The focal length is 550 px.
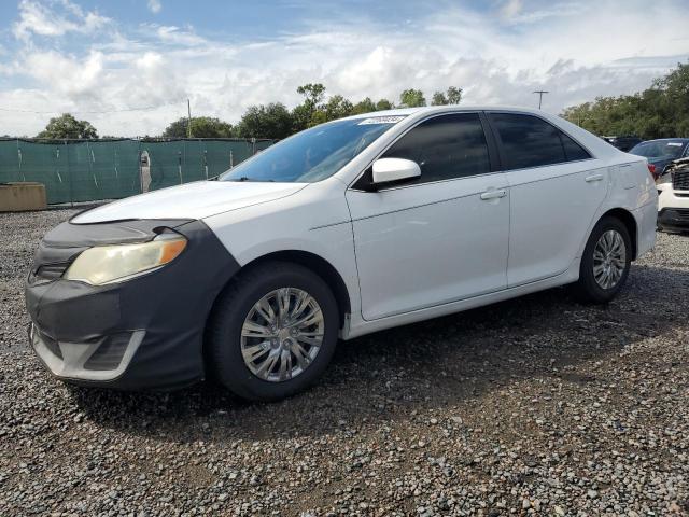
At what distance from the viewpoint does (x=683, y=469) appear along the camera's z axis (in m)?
2.34

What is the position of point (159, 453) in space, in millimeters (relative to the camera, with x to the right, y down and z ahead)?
(-852, 902, 2553)

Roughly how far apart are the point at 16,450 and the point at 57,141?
15605 mm

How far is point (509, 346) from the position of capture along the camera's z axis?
3754 millimetres

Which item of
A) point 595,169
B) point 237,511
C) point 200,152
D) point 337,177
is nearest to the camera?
point 237,511

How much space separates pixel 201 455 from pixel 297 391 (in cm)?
66

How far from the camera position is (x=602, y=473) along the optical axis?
232 cm

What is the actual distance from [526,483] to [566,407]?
0.75 metres

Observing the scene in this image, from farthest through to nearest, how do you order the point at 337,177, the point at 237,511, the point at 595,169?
the point at 595,169 → the point at 337,177 → the point at 237,511

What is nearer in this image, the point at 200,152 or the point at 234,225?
the point at 234,225

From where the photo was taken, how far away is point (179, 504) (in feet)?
7.18

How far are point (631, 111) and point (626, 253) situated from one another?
3038 inches

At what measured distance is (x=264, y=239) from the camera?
282cm

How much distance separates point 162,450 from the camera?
258cm

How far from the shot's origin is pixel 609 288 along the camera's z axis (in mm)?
4562

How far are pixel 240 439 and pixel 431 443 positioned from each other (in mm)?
904

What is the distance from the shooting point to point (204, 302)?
268cm

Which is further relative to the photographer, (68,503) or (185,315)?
(185,315)

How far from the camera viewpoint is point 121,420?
2852 millimetres

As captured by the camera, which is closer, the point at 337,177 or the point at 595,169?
the point at 337,177

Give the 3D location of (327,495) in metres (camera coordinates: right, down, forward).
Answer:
(-0.07, 0.96, 2.23)

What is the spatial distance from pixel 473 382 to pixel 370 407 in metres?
0.67

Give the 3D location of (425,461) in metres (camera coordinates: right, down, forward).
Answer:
(0.36, 0.90, 2.44)
